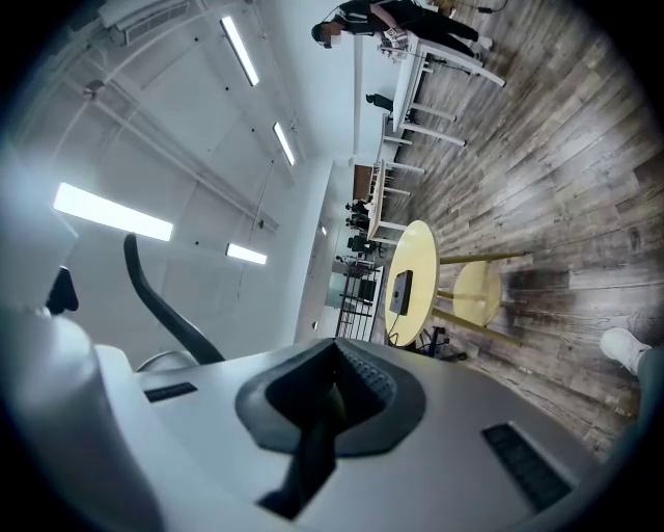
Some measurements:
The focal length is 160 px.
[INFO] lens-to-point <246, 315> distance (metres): 4.3
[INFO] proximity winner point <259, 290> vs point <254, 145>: point <254, 145>
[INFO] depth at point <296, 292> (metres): 4.6
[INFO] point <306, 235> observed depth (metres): 4.8
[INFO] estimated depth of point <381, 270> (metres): 4.5
